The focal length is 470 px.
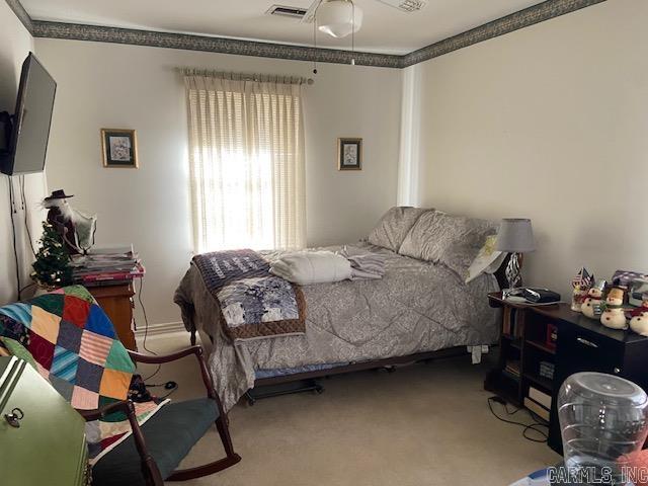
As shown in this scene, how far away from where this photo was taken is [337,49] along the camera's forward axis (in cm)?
449

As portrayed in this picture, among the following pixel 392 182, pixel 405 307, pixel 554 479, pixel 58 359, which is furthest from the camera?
pixel 392 182

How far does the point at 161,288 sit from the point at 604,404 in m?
3.69

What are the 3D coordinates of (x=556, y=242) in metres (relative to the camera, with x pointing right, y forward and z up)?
(1.58, 3.17, 0.00)

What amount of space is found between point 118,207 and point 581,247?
3.56 m

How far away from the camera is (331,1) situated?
8.25 feet

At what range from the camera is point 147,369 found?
343 centimetres

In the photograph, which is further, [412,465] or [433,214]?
[433,214]

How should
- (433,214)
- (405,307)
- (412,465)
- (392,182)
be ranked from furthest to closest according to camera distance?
(392,182), (433,214), (405,307), (412,465)

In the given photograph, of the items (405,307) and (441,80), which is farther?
(441,80)

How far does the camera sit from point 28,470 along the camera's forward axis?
1.02 metres

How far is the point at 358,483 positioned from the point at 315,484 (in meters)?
0.20

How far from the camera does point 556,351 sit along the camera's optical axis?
2.43 meters

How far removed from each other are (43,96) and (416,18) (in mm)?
2630

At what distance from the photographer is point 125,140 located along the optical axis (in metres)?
3.92

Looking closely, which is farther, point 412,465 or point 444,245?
point 444,245

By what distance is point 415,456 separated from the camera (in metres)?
2.39

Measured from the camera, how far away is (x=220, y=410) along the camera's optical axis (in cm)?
212

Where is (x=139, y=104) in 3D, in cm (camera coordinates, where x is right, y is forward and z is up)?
(-156, 394, 117)

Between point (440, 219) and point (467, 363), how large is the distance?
3.71 feet

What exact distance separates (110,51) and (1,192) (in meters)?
1.89

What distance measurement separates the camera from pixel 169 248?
4176 millimetres

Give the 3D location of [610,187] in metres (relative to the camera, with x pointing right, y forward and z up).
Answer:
(1.72, 2.80, 0.33)
